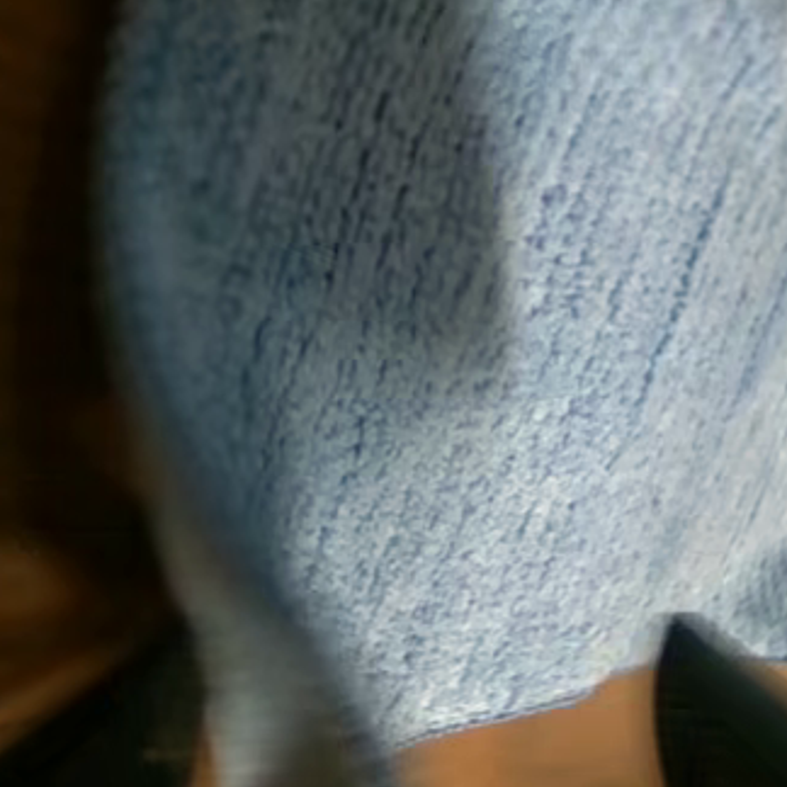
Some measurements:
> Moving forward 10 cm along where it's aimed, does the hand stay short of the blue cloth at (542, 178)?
no
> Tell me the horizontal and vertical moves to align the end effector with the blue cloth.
right: 2.0 cm, up: 4.5 cm
